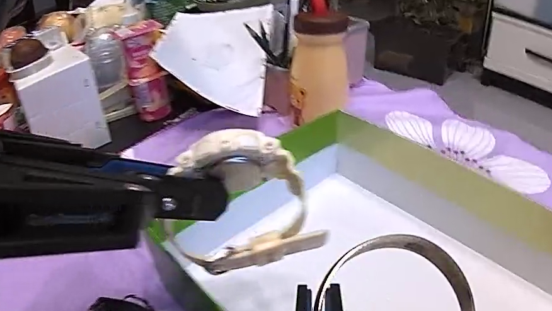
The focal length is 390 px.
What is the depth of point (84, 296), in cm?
26.4
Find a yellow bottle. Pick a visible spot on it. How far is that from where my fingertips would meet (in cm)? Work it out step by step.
Where the fingertips would meet: at (323, 305), depth ~ 12.9 cm
Yellow bottle: at (317, 67), depth ~ 40.8 cm
Ahead = object depth - fingertip depth = 40.8 - 12.9 = 27.9 cm
Right of the fingertips ~ -0.4 cm
Down from the fingertips ~ -17.9 cm
Distance = sqrt(ahead**2 + right**2 + down**2) = sqrt(27.9**2 + (-0.4)**2 + (-17.9)**2) = 33.2 cm
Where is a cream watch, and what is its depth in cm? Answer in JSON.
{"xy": [243, 159], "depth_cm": 16.8}
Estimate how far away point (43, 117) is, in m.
0.36
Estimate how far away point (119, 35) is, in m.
0.41
